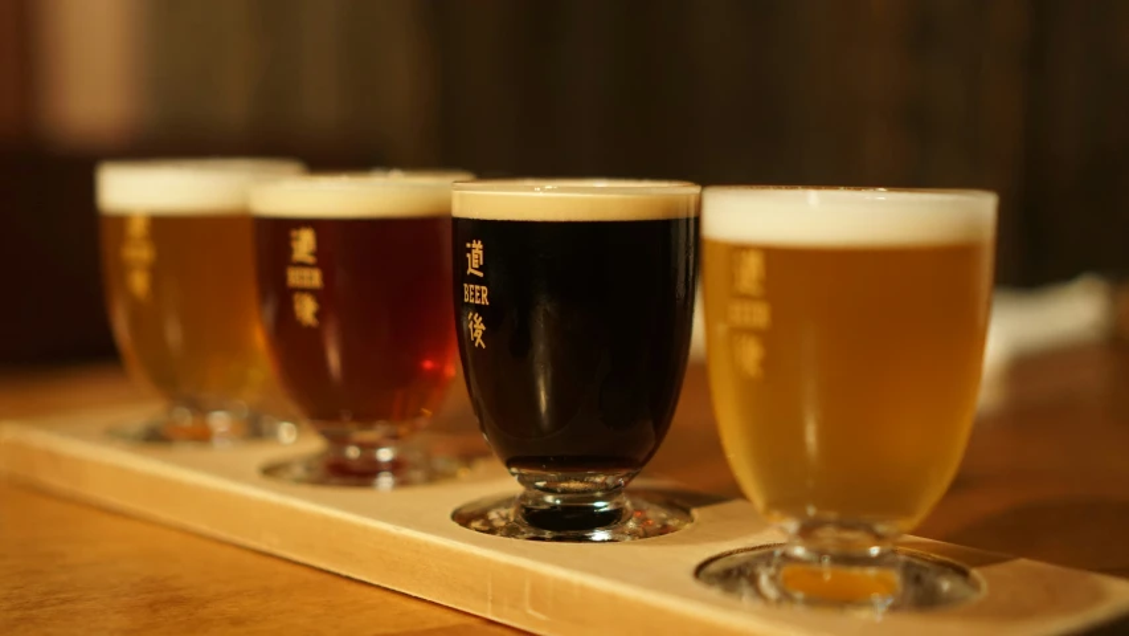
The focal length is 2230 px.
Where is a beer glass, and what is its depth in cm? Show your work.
Position in the image: (843, 378)
Edge pixels: (839, 604), (851, 191)
Size in the image = sqrt((851 - 839)**2 + (604 - 191)**2) = 413 px
Real size ~ 9.8 cm
Distance = focal length * real size / size in the image = 2230 * 9.8 / 413 = 52.9 cm
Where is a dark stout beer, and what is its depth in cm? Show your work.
Position in the image: (575, 317)
Edge pixels: (572, 471), (580, 182)
Size in the image = sqrt((580 - 572)**2 + (471 - 182)**2) = 289 px
Real size ~ 7.7 cm
Distance = focal length * real size / size in the image = 2230 * 7.7 / 289 = 59.4 cm
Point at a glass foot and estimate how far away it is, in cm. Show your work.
Position in the image: (841, 582)
Edge pixels: (695, 574), (981, 587)
Size in the image = sqrt((981 - 695)**2 + (587 - 574)**2) = 286 px
Real size ~ 6.9 cm
Distance = focal length * real size / size in the image = 2230 * 6.9 / 286 = 53.8 cm
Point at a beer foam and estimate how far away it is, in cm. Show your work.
Position in the image: (847, 215)
Edge pixels: (702, 215), (993, 217)
Size in the image = sqrt((993 - 702)**2 + (217 - 215)**2) = 291 px
Real size ~ 6.8 cm
Distance = focal length * real size / size in the image = 2230 * 6.8 / 291 = 52.1 cm
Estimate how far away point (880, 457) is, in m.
0.529
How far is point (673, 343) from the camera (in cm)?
60.1
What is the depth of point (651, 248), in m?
0.588
